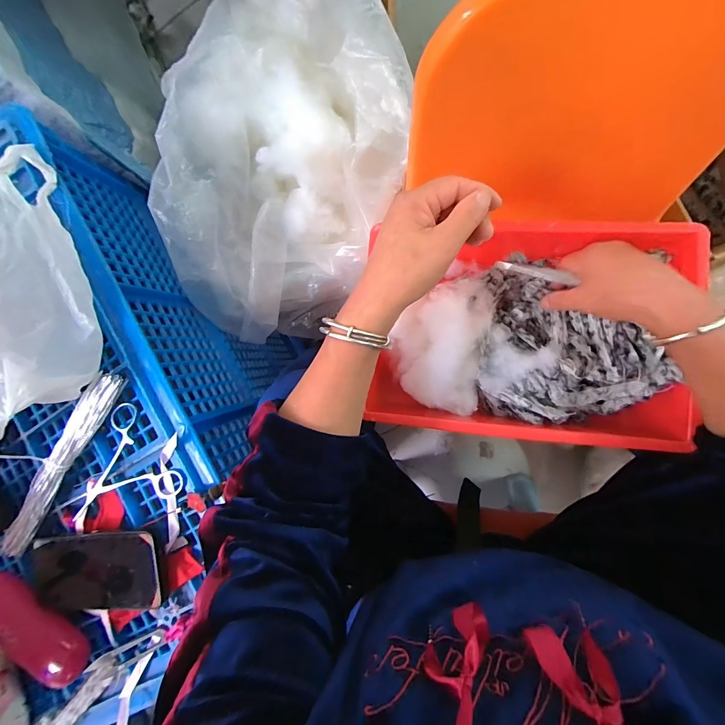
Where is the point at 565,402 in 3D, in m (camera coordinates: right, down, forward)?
(0.236, 0.046, 0.409)

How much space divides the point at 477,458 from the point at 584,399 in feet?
1.370

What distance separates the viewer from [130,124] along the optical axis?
55.1 centimetres

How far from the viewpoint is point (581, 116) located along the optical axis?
335mm

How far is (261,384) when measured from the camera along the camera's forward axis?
1.866 ft

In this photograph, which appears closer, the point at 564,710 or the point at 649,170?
the point at 564,710

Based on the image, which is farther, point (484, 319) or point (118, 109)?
point (118, 109)

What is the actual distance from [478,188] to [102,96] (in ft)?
2.009

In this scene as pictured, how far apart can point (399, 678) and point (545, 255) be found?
0.465 m

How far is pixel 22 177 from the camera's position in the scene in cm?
38.5

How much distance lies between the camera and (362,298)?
279 mm

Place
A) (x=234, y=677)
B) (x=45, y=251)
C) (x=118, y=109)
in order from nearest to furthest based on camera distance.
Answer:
(x=234, y=677), (x=45, y=251), (x=118, y=109)

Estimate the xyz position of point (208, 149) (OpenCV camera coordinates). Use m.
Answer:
(-0.206, -0.285, 0.471)

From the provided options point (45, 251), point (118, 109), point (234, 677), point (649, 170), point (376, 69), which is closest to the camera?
point (234, 677)

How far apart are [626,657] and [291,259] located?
0.534 meters

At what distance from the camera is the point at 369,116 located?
0.478m

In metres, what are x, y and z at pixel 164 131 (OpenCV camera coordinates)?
(-0.236, -0.276, 0.421)

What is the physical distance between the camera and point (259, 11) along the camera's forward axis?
1.669 feet

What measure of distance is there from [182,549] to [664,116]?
2.053 feet

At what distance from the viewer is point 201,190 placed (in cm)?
43.2

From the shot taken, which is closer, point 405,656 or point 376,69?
point 405,656

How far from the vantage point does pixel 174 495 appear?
0.363m

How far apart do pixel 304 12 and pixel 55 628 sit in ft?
2.784
